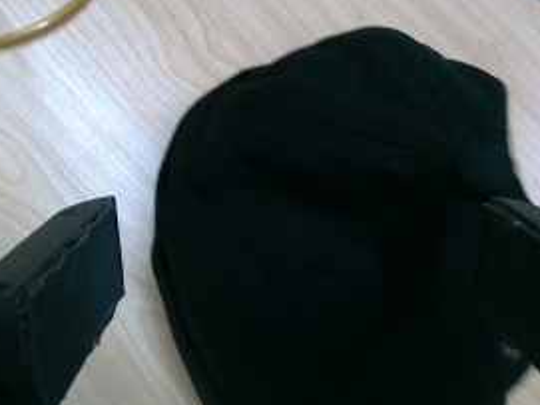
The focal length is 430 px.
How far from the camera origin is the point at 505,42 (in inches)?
11.98

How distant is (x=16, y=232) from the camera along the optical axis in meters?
0.191

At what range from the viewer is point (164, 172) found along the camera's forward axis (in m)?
0.207

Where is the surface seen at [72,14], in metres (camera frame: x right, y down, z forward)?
(-0.105, -0.099, 0.224)

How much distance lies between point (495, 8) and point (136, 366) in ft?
1.082

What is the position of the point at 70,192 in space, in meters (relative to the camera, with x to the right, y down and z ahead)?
(-0.094, -0.005, 0.201)

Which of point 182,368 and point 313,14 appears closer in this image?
point 182,368

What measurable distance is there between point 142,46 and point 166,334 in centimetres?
14.9

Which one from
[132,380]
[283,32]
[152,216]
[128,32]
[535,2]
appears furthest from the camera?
[535,2]

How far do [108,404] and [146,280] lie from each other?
53mm

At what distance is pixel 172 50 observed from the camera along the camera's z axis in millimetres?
234

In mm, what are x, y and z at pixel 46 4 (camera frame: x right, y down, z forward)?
(-118, -104, 222)

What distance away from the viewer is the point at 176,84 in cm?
22.9

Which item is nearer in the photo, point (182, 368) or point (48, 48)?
point (182, 368)

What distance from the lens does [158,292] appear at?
7.88 inches

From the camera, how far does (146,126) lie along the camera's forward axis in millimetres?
219

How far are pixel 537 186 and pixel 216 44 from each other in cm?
21.8

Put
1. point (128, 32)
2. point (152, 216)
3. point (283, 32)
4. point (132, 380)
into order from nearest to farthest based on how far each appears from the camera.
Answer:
1. point (132, 380)
2. point (152, 216)
3. point (128, 32)
4. point (283, 32)

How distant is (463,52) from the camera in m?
0.291

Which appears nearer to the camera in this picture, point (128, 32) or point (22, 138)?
point (22, 138)

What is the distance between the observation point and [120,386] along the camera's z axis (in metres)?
0.186

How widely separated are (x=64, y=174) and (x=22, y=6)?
0.095 metres

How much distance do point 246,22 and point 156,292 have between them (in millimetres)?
160
